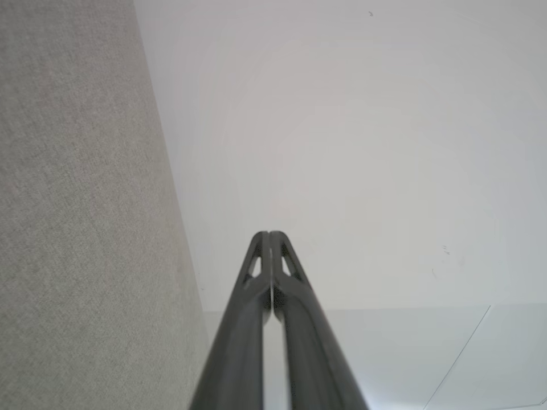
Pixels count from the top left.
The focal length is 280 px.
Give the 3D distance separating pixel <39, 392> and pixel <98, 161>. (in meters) roughly 0.154 m
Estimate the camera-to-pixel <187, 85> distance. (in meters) roughly 0.518 m
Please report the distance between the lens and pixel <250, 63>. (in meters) roughly 0.495 m
